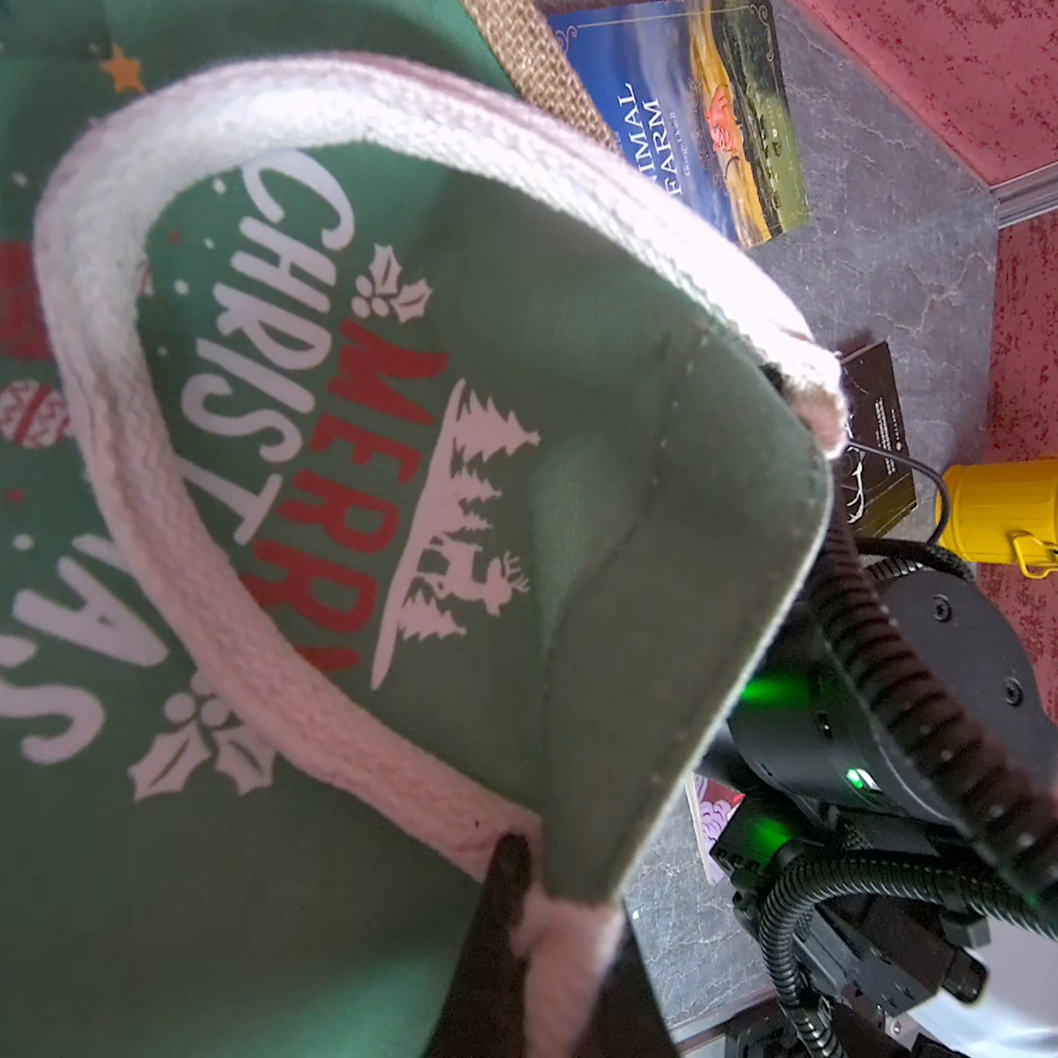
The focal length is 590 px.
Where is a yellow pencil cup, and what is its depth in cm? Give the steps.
Pixel: (1020, 504)
Edges: (1027, 461), (1034, 578)
Apparent size = √((1034 − 1027)² + (578 − 461)²) = 117 px
True size ≈ 9.9 cm
Distance from the camera = focal length × true size ÷ apparent size = 590 × 9.9 ÷ 117 = 49.9 cm
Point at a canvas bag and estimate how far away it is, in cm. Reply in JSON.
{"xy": [26, 853], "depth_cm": 9.9}
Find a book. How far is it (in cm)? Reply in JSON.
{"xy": [679, 63], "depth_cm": 38.1}
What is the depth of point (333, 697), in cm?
11.8
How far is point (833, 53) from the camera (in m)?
0.489
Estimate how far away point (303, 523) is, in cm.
12.8
